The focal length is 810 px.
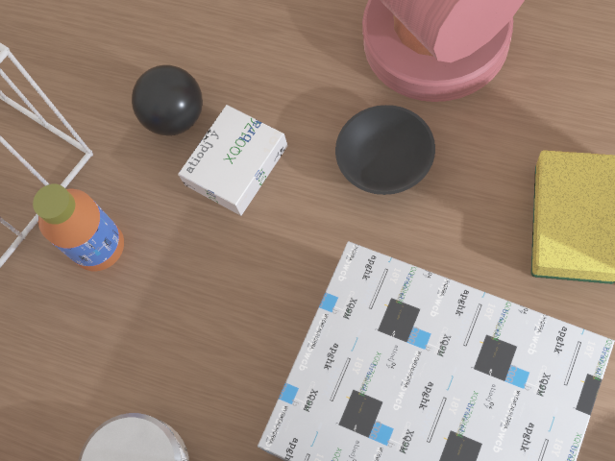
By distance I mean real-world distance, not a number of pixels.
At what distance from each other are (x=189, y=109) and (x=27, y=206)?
184 millimetres

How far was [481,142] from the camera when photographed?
73.8 cm

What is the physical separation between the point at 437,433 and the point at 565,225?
206 millimetres

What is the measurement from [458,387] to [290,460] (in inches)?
5.39

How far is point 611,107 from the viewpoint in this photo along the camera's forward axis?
73.6cm

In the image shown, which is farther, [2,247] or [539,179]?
[2,247]

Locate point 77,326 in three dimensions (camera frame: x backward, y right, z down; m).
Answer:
(-0.719, -0.205, 0.085)

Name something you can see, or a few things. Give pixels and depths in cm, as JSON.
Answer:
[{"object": "bowl", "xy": [385, 150], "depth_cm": 74.2}, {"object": "bottle", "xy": [78, 227], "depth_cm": 66.2}, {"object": "sponge", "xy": [574, 217], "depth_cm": 67.0}, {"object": "ball", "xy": [166, 100], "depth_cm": 72.1}]

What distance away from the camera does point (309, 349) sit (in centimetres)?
63.1

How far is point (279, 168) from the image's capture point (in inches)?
29.61

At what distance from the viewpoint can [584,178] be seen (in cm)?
68.1

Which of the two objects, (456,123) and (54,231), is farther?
(456,123)

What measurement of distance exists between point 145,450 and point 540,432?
0.303m

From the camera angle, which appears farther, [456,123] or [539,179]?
[456,123]

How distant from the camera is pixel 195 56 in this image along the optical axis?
2.645 feet

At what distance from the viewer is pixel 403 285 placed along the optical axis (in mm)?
640

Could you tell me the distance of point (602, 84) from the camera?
0.745 m

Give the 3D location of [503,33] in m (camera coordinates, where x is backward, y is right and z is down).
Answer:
(-0.736, 0.178, -0.179)
